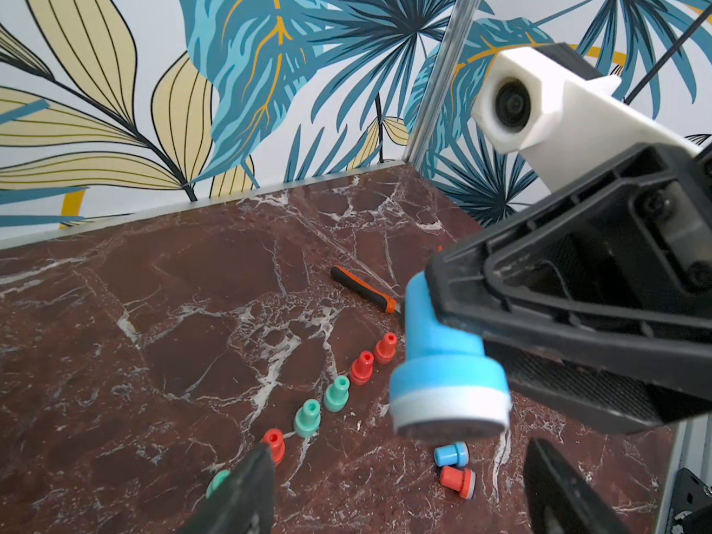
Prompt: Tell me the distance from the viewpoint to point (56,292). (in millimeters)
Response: 450

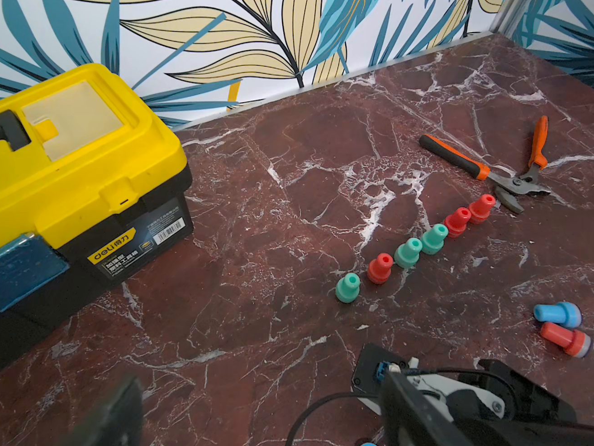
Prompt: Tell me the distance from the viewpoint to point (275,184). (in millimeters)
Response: 473

